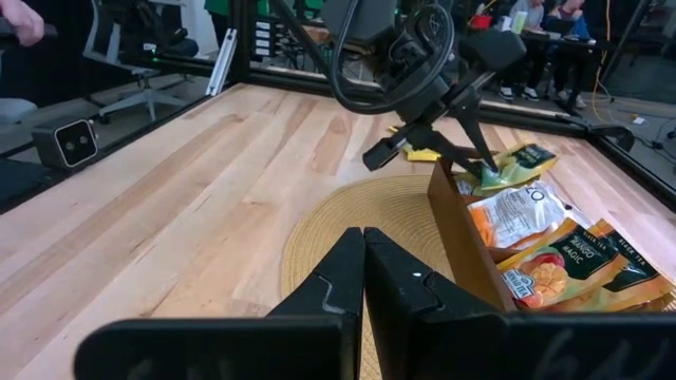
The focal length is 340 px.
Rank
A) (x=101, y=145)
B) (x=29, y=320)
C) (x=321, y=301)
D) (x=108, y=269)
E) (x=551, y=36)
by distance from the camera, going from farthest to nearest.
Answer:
1. (x=551, y=36)
2. (x=101, y=145)
3. (x=108, y=269)
4. (x=29, y=320)
5. (x=321, y=301)

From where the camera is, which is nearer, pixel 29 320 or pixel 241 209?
pixel 29 320

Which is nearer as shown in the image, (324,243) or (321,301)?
(321,301)

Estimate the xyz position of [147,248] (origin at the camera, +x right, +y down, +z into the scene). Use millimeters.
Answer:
(-163, 51, 294)

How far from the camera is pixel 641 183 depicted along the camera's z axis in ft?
1.629

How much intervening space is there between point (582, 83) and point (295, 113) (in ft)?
12.858

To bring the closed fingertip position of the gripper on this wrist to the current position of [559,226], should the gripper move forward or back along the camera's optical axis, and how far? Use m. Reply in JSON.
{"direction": "forward", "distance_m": 0.132}

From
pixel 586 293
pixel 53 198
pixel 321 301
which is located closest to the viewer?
pixel 321 301

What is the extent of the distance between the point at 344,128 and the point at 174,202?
0.310 meters

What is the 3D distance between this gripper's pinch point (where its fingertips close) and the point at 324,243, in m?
0.216

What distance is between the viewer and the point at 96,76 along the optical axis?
2687 millimetres

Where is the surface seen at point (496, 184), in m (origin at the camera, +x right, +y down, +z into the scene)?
(0.149, -0.005, 0.319)

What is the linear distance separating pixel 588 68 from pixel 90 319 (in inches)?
169.19

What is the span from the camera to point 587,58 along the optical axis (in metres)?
3.313

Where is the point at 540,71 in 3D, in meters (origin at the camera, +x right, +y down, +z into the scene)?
(2.015, -1.170, 3.376)

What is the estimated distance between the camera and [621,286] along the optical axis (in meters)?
0.185

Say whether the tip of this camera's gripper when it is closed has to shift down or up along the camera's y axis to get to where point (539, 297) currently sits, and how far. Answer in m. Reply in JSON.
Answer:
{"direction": "down", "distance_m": 0.048}

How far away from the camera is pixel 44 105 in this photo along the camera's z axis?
2.407 meters

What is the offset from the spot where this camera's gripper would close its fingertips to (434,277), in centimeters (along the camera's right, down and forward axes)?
(1.0, 0.0, -3.8)

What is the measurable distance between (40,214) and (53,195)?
1.28 inches

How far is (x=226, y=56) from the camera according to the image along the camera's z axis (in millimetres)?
687

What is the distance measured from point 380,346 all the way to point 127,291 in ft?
0.792

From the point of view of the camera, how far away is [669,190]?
0.461m

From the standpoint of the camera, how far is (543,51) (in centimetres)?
328.4

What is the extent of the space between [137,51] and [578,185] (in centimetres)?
88.9

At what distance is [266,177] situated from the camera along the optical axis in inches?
16.30

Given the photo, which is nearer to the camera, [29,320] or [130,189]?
[29,320]
